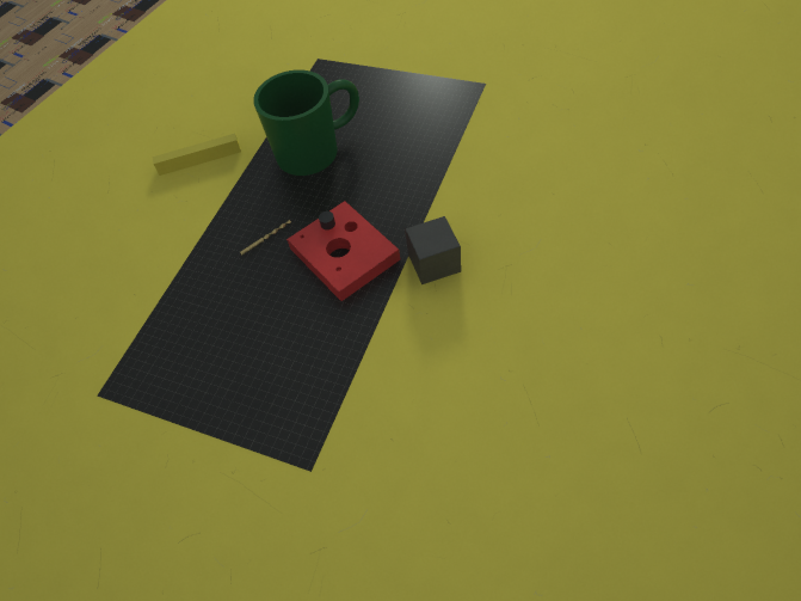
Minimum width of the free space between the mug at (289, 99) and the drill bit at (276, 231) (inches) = 2.6 in
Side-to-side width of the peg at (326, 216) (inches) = 0.6 in
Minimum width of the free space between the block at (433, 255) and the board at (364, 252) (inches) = 0.3 in
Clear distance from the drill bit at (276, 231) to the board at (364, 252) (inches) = 1.1 in
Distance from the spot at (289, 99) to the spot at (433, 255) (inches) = 10.3 in
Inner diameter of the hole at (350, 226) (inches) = 0.5 in
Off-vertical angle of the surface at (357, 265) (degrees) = 90 degrees
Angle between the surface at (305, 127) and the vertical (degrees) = 3 degrees
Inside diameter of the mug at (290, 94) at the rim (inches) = 2.7 in
